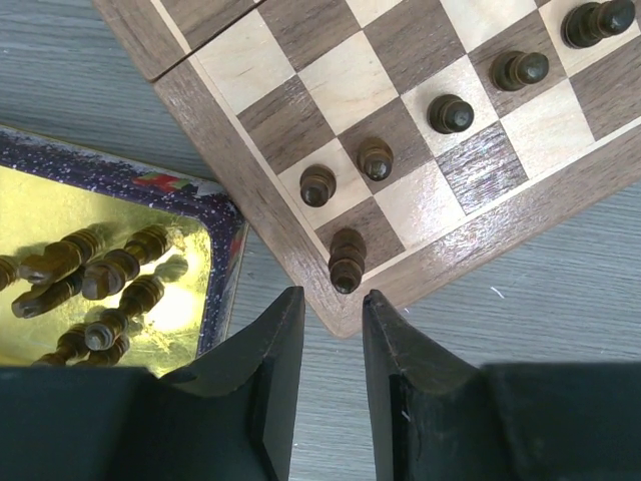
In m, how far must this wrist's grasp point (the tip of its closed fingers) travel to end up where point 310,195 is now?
0.040

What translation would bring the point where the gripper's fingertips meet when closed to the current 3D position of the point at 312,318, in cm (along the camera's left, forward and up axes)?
(0.7, 8.6, -2.2)

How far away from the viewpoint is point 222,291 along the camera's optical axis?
185mm

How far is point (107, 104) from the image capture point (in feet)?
0.686

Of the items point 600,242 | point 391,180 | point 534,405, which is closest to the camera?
point 534,405

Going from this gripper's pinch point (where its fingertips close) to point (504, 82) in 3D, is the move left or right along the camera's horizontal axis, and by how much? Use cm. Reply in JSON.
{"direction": "right", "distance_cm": 6.7}

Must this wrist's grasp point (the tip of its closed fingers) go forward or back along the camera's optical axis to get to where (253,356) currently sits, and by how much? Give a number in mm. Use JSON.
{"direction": "back", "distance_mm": 63}

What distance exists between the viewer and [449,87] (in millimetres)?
174

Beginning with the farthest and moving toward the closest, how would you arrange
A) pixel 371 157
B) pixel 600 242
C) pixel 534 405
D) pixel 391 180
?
1. pixel 600 242
2. pixel 391 180
3. pixel 371 157
4. pixel 534 405

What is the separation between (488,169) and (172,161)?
5.83 inches

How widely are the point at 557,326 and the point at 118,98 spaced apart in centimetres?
25.3

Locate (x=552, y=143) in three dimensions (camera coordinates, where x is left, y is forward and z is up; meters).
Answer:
(-0.098, 0.178, 0.041)

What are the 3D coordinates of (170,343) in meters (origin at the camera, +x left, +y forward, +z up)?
(0.082, 0.240, -0.056)

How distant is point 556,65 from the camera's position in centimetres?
16.9

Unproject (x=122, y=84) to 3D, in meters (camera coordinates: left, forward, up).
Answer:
(0.092, 0.206, 0.073)

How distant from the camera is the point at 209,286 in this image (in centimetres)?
17.5

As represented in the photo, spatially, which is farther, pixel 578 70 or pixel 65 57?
pixel 65 57

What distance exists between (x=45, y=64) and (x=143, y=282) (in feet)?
0.365

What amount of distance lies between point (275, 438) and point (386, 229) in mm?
121

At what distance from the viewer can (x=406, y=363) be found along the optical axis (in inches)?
3.17

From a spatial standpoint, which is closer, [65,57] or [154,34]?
[154,34]

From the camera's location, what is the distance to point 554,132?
0.176 metres

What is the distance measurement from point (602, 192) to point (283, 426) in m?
0.168

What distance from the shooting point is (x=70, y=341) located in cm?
23.2

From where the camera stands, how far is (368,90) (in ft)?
0.577

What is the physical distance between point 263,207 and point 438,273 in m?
0.085

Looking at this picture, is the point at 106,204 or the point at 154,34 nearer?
the point at 154,34
